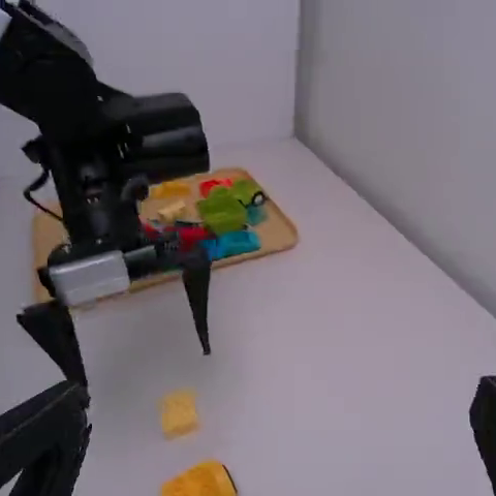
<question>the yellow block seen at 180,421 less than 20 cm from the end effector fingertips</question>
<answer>No</answer>
